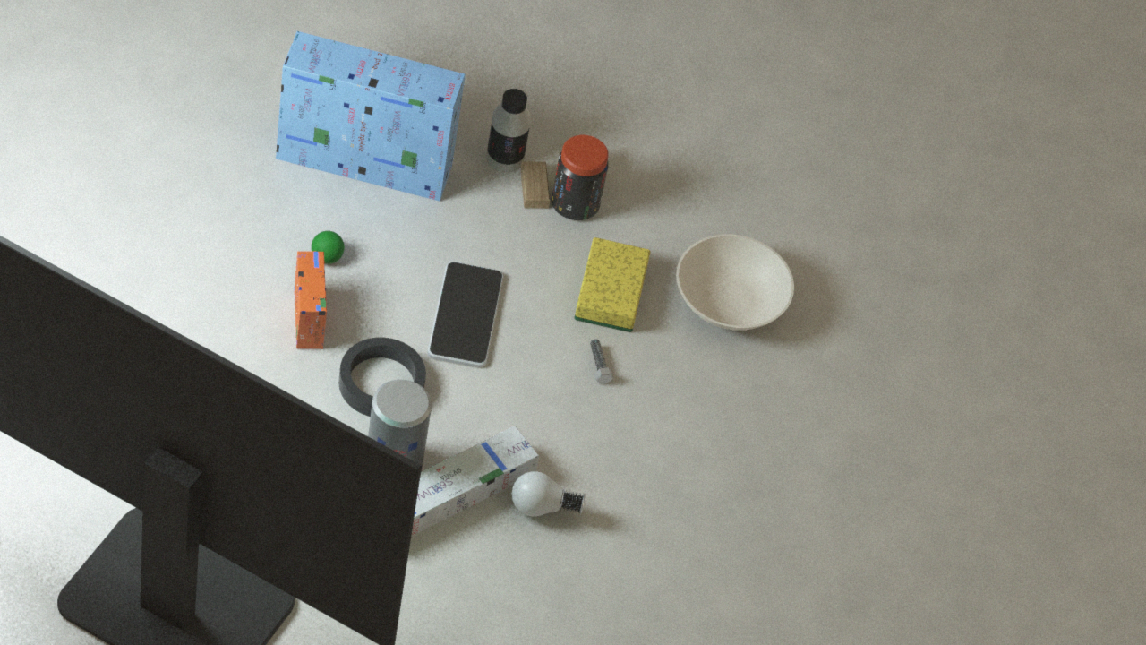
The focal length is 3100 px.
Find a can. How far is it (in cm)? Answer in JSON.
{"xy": [401, 417], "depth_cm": 342.9}
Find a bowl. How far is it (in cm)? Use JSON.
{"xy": [734, 281], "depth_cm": 376.2}
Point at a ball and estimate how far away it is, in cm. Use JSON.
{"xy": [329, 245], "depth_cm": 367.6}
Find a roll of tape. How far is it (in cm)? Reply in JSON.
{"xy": [375, 351], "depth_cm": 361.8}
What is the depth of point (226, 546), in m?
3.240
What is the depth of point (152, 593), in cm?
333.5
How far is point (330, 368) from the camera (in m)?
3.611
